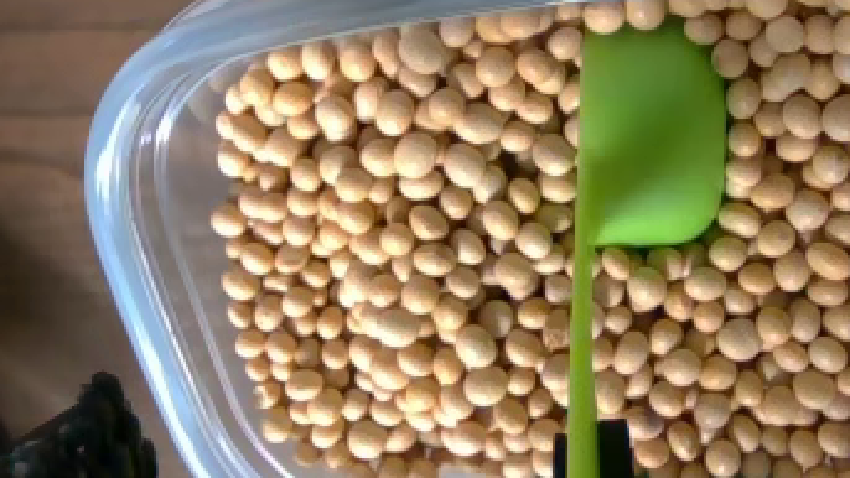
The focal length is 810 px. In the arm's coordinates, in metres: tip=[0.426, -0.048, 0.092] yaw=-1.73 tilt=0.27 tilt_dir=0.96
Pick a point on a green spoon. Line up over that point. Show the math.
Green spoon: at (650, 191)
Where the gripper would land: (589, 253)
Offset right in the image ≈ 0.011 m
Offset up in the image ≈ 0.014 m
Image right, in the arm's axes = (cos(yaw), sin(yaw)) = (cos(-1.73), sin(-1.73)) = (-0.159, -0.987)
Image up, in the arm's axes = (-sin(yaw), cos(yaw)) = (0.987, -0.159)
Move = offset right * image right + offset up * image up = 0.011 * (-0.159, -0.987) + 0.014 * (0.987, -0.159) = (0.012, -0.013) m
Goal = tip + move = (0.426, -0.048) + (0.012, -0.013) = (0.438, -0.061) m
Distance to move = sqrt(0.012^2 + (-0.013)^2) = 0.018 m
Lined up already (within 0.02 m)? 0.018 < 0.02, so yes
